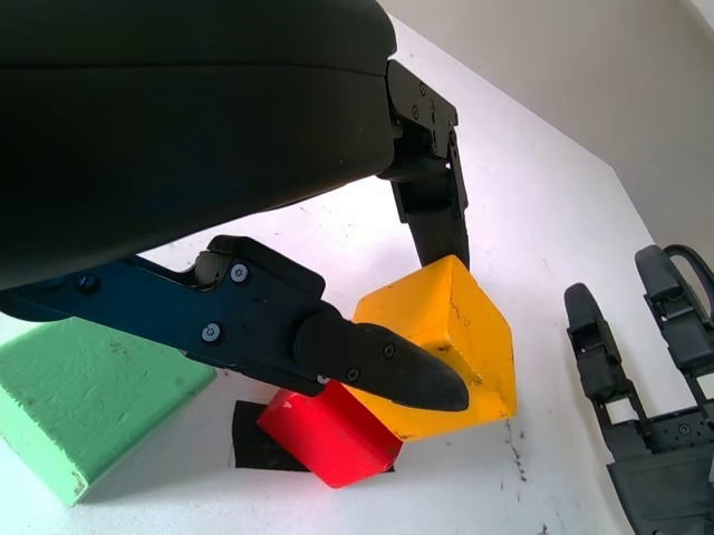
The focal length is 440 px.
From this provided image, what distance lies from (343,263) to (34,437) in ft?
0.607

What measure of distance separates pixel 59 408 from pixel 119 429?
0.61 inches

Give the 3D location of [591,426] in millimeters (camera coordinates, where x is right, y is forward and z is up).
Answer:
(184, 338, -127)

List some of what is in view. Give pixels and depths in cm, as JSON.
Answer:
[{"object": "green block", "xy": [78, 389], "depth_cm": 11.6}]

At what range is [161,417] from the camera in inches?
4.94

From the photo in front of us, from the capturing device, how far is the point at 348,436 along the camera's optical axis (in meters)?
0.162

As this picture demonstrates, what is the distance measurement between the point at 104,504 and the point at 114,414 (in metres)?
0.055

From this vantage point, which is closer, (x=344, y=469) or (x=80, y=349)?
(x=80, y=349)

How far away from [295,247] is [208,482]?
0.435 feet

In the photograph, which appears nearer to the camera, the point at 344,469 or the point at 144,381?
the point at 144,381

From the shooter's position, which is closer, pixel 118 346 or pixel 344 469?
pixel 118 346

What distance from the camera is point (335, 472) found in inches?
7.12

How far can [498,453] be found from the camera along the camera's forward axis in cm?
26.4

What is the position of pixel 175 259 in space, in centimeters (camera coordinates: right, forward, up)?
(-8.7, 21.0, 0.2)

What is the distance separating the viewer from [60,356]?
0.384 feet

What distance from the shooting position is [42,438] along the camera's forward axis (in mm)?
110

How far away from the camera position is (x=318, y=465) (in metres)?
0.184

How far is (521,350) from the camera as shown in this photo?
33.8 cm
